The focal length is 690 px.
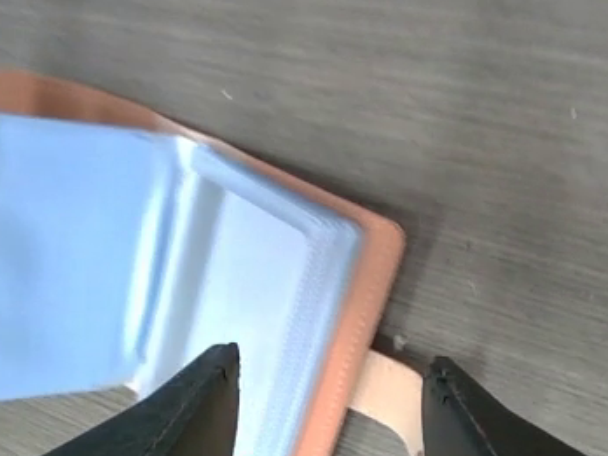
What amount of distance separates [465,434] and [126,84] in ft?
0.609

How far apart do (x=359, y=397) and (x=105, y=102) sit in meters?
0.134

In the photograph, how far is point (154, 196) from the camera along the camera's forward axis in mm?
230

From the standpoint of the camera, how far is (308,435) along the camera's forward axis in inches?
8.84

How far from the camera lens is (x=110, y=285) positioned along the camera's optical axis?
232 mm

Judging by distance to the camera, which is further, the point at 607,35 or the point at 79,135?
the point at 79,135

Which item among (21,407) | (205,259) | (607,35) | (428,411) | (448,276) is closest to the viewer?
(428,411)

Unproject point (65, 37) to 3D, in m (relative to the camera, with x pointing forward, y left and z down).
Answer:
(0.251, 0.084, -0.066)

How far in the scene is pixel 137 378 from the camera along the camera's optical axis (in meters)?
0.250

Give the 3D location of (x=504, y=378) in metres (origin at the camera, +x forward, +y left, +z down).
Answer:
(0.197, -0.059, 0.045)

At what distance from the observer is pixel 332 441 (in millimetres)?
222

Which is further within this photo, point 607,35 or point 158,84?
point 158,84

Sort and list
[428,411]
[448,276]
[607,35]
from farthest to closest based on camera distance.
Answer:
1. [448,276]
2. [607,35]
3. [428,411]

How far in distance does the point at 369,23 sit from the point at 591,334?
0.108 m

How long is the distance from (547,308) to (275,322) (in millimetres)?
83

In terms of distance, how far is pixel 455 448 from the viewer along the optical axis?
0.347 feet

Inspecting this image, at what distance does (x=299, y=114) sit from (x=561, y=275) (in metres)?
0.091

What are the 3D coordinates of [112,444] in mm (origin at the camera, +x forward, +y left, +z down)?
(91, 26, 29)

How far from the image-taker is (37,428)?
0.294 metres

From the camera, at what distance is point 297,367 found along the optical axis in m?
0.216

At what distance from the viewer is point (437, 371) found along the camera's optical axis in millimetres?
130

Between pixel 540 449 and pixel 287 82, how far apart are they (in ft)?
0.496

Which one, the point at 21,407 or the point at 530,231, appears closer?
the point at 530,231
